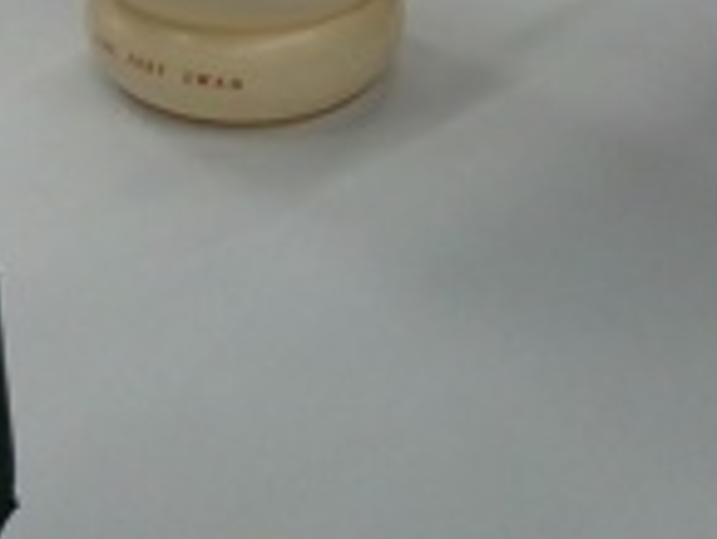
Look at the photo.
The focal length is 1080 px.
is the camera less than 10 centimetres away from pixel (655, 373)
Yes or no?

No.

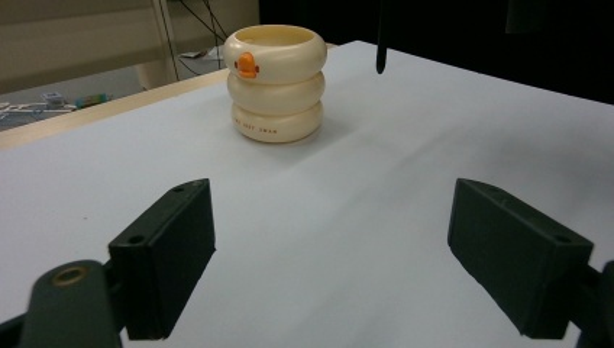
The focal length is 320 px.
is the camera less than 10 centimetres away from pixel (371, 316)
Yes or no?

No.

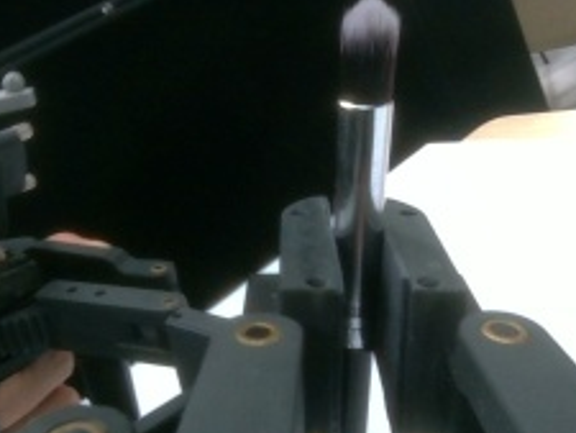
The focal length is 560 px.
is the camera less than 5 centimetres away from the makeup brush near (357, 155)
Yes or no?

No.

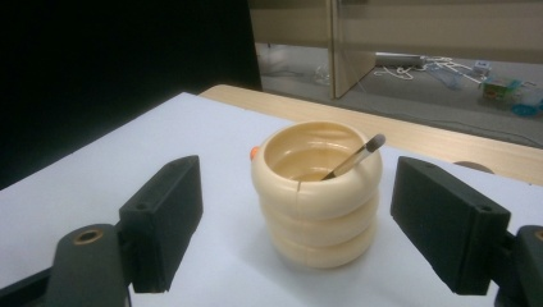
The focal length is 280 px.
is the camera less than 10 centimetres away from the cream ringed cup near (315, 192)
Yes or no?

No.

